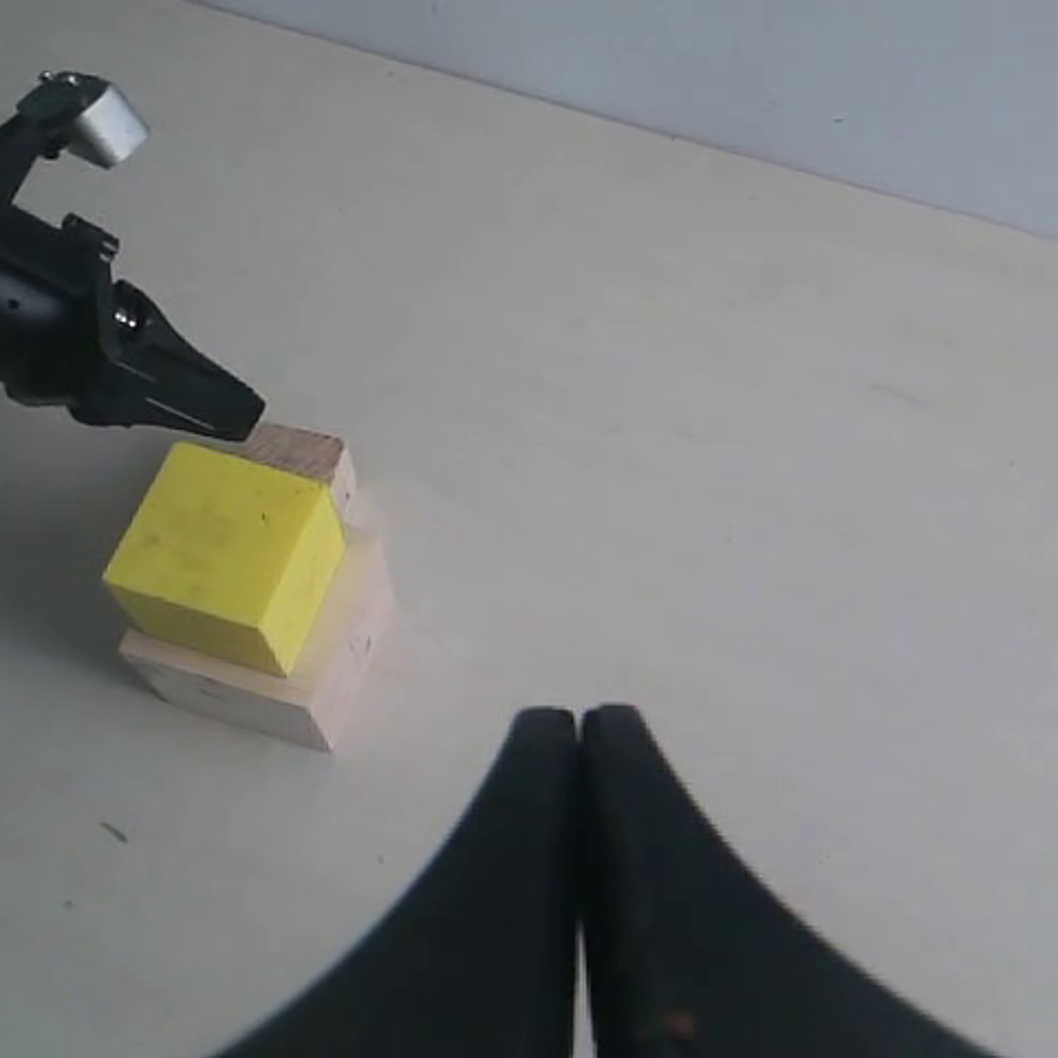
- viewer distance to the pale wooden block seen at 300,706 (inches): 17.1
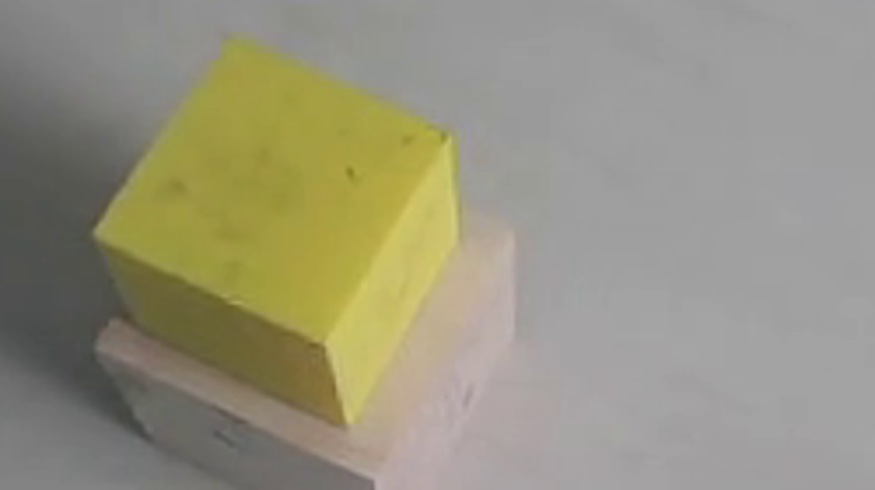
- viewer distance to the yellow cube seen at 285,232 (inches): 15.6
